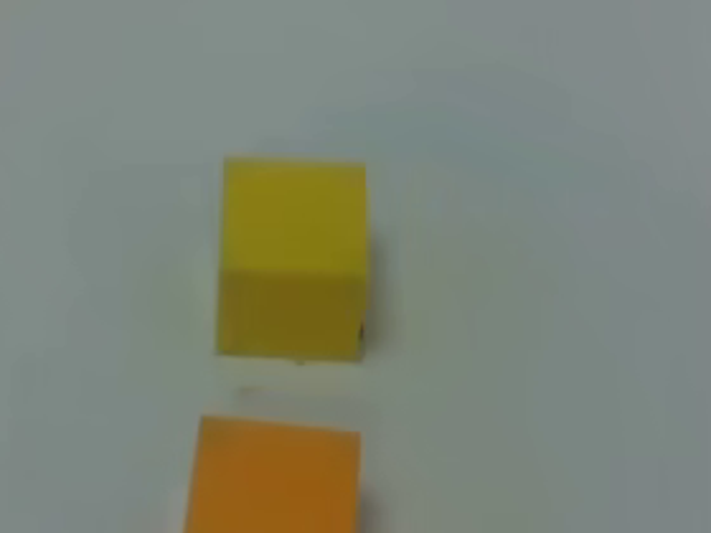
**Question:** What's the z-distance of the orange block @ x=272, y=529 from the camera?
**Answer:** 36.2 cm

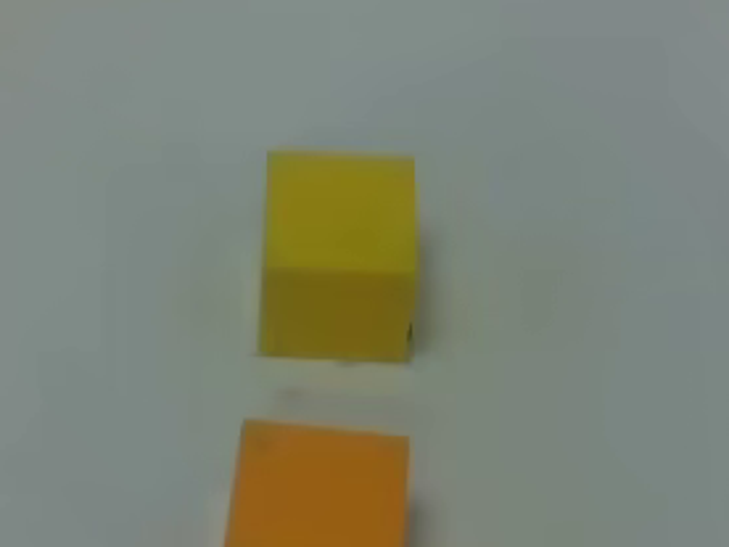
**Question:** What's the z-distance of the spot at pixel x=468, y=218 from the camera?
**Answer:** 48.1 cm

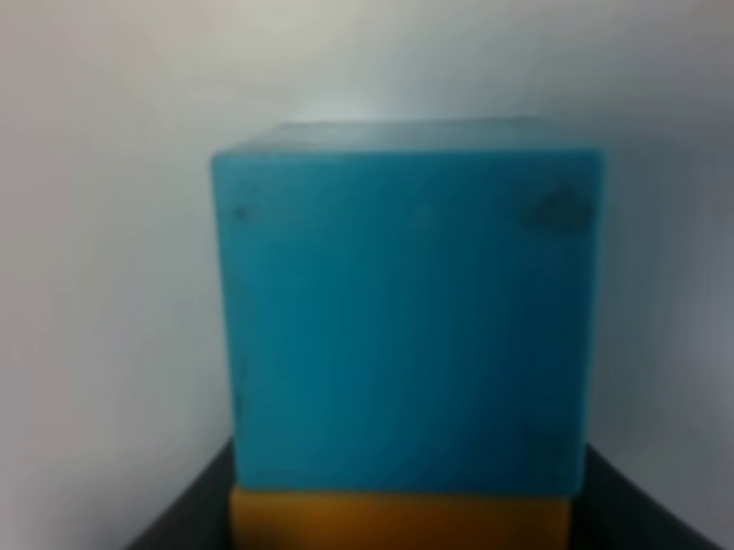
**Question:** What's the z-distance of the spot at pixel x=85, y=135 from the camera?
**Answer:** 11.9 cm

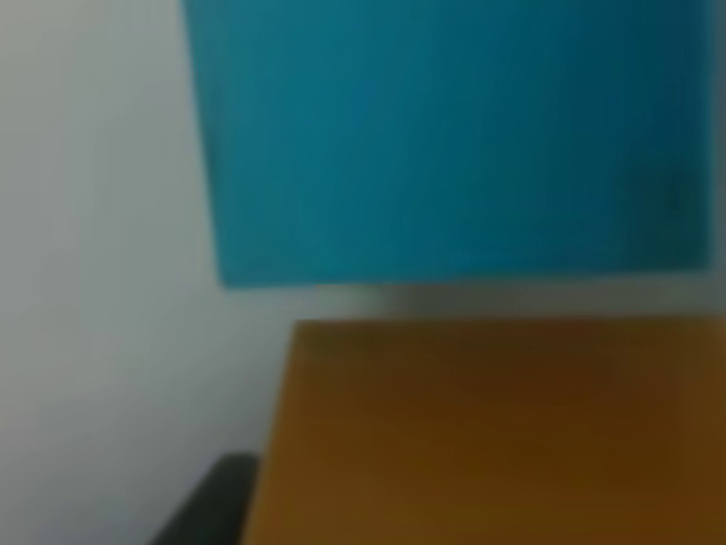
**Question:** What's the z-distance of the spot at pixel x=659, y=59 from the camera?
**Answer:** 10.3 cm

